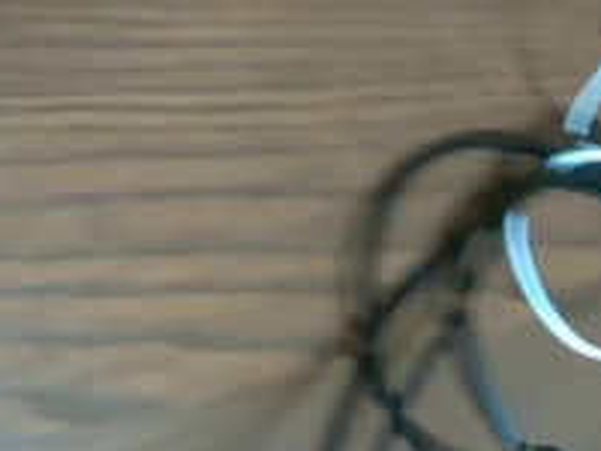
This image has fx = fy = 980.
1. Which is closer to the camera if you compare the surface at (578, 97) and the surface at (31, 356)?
the surface at (31, 356)
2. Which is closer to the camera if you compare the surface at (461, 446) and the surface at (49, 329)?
the surface at (49, 329)
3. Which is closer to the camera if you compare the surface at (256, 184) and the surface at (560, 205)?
the surface at (256, 184)
